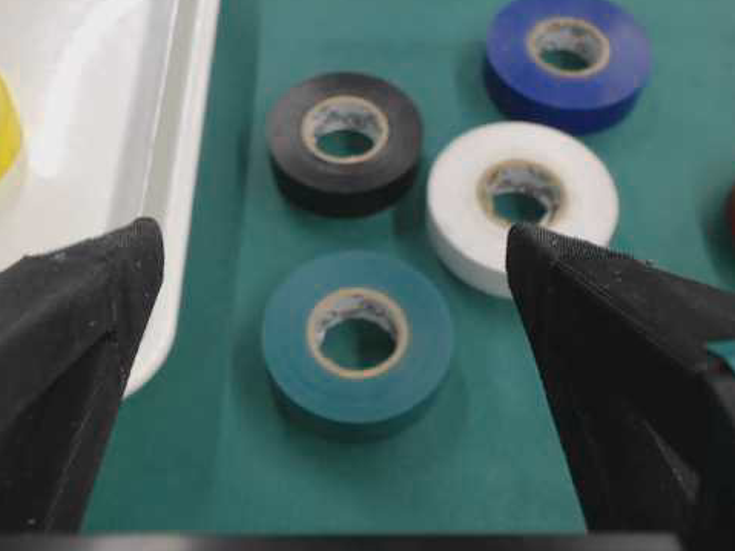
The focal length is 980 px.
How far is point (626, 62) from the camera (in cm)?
44.6
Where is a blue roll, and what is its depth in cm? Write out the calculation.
Pixel: (586, 95)
Edges: (489, 38), (644, 81)
Span in pixels = √((644 − 489)² + (81 − 38)²) = 161 px
True span ≈ 7.2 cm
Depth = focal length × true span ÷ span in pixels = 980 × 7.2 ÷ 161 = 43.8 cm
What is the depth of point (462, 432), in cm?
36.2
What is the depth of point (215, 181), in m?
0.430
